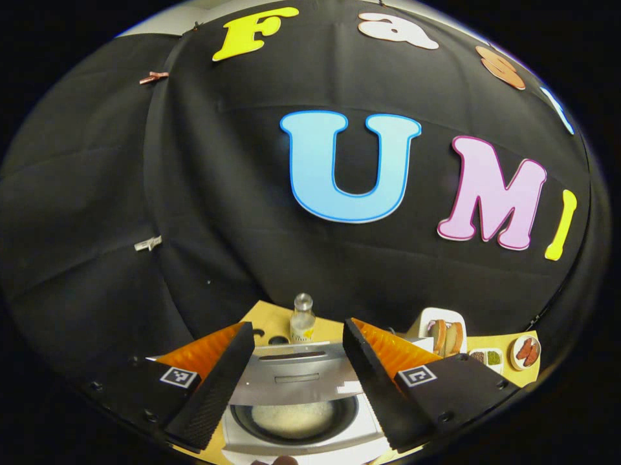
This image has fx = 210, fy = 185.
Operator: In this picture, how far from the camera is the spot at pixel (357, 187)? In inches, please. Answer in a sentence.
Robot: From the lens, the spot at pixel (357, 187) is about 18.3 in away.
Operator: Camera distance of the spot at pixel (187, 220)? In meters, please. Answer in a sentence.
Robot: The z-distance from the camera to the spot at pixel (187, 220) is 0.589 m.
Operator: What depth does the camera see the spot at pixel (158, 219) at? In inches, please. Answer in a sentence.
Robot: The spot at pixel (158, 219) is at a depth of 22.6 in.
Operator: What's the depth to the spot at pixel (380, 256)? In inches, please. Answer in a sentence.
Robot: Measured from the camera, the spot at pixel (380, 256) is 20.1 in away.
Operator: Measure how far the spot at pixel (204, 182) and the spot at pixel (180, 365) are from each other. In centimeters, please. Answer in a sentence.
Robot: The actual distance between the spot at pixel (204, 182) and the spot at pixel (180, 365) is close to 57.0 cm.
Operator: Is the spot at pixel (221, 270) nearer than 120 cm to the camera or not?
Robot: Yep
